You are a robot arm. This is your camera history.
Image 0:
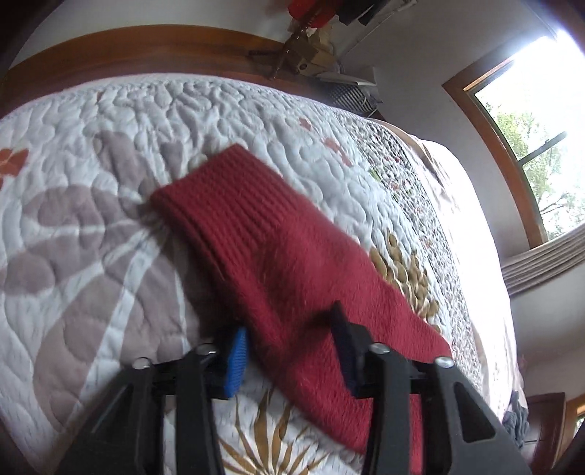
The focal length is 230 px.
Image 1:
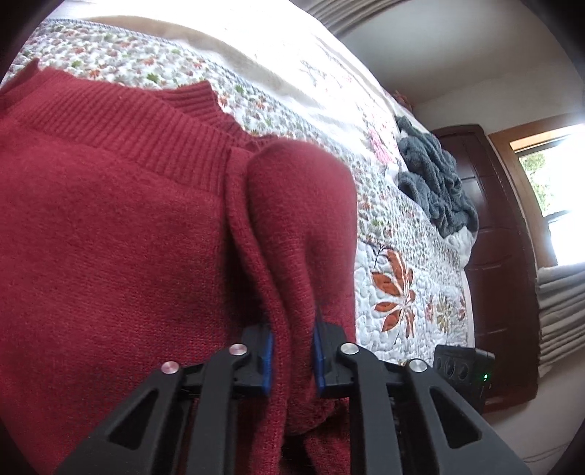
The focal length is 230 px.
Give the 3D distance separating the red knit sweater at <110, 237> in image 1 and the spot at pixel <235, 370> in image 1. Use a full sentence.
The distance from the red knit sweater at <110, 237> in image 1 to the spot at pixel <235, 370> in image 1 is 88 mm.
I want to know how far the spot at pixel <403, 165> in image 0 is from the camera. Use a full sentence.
From where the picture was taken, the spot at pixel <403, 165> in image 0 is about 365 mm away.
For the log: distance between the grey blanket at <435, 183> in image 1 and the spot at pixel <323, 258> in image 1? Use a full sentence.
Between the grey blanket at <435, 183> in image 1 and the spot at pixel <323, 258> in image 1, the distance is 782 mm.
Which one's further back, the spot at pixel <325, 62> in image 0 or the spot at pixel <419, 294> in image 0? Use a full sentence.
Ranking the spot at pixel <325, 62> in image 0 and the spot at pixel <419, 294> in image 0 by depth, the farther comes out as the spot at pixel <325, 62> in image 0.
